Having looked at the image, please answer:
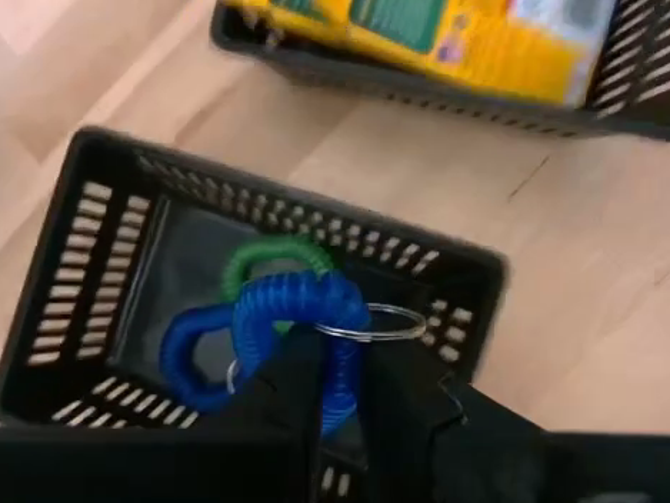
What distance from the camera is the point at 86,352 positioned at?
19.1 centimetres

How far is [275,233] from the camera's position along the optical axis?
0.666 ft

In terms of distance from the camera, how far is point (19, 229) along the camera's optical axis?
0.700 feet

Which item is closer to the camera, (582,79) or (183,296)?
(582,79)

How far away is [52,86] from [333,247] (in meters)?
0.161

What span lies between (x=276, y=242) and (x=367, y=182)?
48mm

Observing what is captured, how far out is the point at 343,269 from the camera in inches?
7.87

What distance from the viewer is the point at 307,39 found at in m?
0.164

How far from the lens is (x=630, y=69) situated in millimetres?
175

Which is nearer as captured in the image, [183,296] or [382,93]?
[382,93]

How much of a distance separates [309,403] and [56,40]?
0.238 meters

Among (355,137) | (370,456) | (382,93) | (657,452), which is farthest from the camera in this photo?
(355,137)

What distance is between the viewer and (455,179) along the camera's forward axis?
0.201 meters

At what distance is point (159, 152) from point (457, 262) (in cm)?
10.7

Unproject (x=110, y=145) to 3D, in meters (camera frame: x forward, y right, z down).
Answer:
(0.157, -0.079, -0.038)

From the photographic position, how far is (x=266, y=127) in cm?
20.8

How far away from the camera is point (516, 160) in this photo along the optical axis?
0.200m

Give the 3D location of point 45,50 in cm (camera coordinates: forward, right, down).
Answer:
(21.7, -14.4, -10.0)

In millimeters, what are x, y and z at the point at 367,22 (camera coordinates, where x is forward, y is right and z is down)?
(161, 11, -79)

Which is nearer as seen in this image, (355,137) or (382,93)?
(382,93)

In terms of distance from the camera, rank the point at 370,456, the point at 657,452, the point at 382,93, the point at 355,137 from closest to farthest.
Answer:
the point at 657,452, the point at 370,456, the point at 382,93, the point at 355,137

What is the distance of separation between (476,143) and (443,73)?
1.65 inches

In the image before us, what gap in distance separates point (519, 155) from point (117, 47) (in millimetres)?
191
